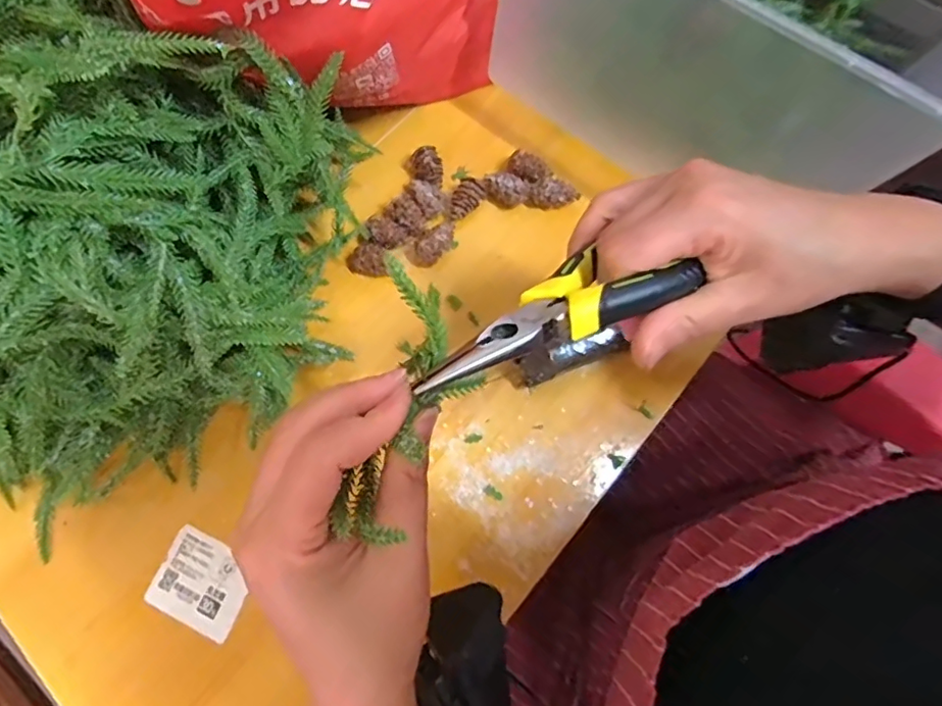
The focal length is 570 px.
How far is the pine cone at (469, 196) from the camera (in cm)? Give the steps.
Edge pixels: (448, 214), (479, 183)
Real size ≈ 3.4 cm
Size in the image = √((479 − 448)² + (214 − 183)²) = 44 px
Distance from the camera = focal length × real size ÷ size in the image = 570 × 3.4 ÷ 44 = 44.0 cm
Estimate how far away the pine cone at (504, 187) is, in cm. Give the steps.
Edge pixels: (483, 187), (529, 187)
Real size ≈ 3.6 cm
Size in the image = 529 − 483 = 46 px
Distance from the camera = focal length × real size ÷ size in the image = 570 × 3.6 ÷ 46 = 44.6 cm
